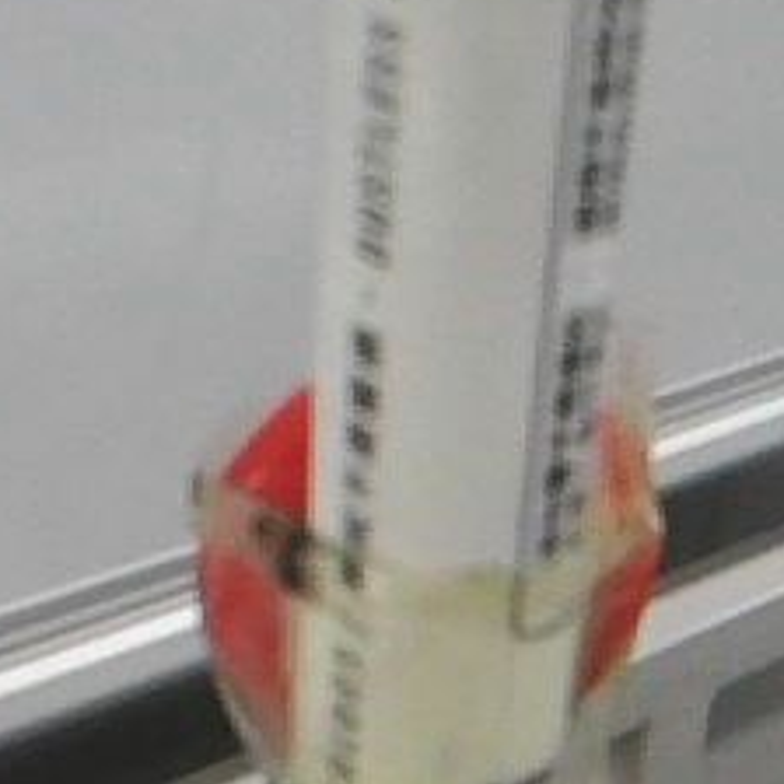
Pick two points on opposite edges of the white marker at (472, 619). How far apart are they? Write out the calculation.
Real size ≈ 1.5 cm
Opposite edges: (310, 610), (579, 625)
Size in pixels = √((579 − 310)² + (625 − 610)²) = 269 px
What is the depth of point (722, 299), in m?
0.312
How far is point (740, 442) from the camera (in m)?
0.324
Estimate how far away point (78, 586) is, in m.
0.245
